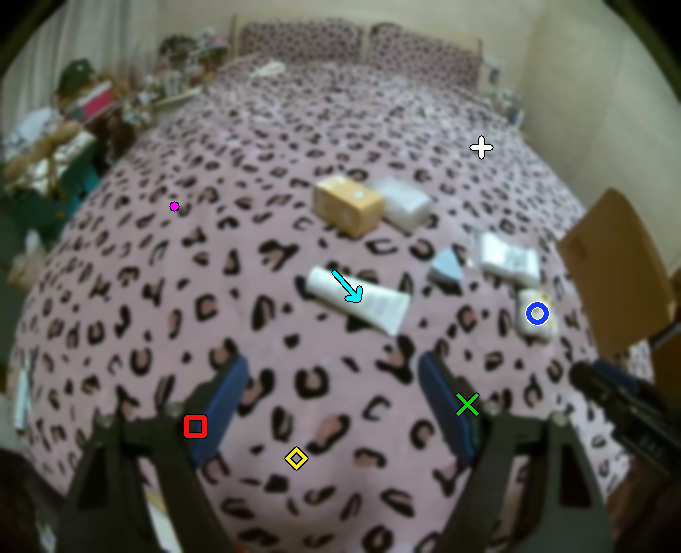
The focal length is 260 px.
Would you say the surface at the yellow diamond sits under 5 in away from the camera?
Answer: no
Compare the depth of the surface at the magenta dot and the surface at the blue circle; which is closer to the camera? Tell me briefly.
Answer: I'd say the surface at the blue circle.
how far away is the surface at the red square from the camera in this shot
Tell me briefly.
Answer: The surface at the red square sits about 2.5 in away.
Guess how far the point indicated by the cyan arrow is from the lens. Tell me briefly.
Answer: 10.2 in, roughly.
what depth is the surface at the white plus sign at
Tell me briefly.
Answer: 22.2 in or so.
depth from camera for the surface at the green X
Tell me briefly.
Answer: Close to 2.9 in.
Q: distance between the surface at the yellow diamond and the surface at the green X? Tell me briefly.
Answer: Somewhere around 7.4 in.
